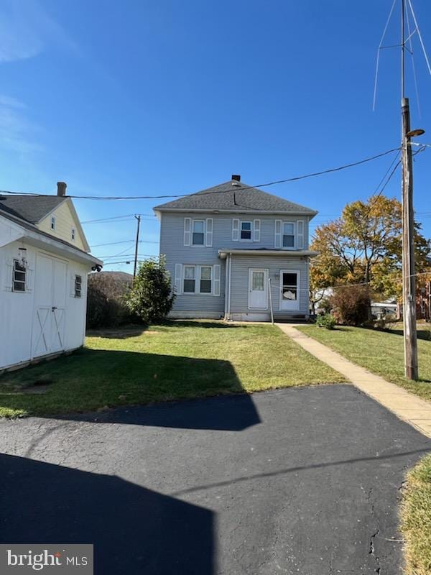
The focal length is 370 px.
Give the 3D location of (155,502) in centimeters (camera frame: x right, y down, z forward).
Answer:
(-46, 166, 282)

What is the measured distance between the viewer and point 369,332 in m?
15.6

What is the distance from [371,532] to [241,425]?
7.30ft

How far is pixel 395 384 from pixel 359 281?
1001 inches

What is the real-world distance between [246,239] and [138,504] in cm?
1904

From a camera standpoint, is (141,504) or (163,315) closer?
(141,504)

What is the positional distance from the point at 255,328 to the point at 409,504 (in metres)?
12.8

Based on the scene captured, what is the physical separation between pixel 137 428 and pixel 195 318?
1616cm

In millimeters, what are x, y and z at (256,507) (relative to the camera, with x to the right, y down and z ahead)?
(313, 1665, 2781)

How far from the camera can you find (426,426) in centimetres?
462

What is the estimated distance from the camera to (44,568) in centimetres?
221

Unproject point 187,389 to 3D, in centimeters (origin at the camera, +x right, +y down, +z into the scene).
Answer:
(-47, 173, 621)

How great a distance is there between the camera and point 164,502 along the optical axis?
2.83m

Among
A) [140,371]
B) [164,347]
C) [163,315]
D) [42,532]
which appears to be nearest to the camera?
[42,532]

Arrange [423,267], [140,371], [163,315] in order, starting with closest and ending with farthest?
[140,371], [163,315], [423,267]

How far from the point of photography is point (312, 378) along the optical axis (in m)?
7.11

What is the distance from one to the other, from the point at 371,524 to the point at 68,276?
922 cm

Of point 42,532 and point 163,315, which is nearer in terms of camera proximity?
point 42,532

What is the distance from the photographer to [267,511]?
2.72m

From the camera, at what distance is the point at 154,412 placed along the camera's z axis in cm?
508

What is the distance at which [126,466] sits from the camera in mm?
3426

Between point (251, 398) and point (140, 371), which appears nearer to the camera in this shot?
point (251, 398)

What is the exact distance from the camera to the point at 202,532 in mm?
2459
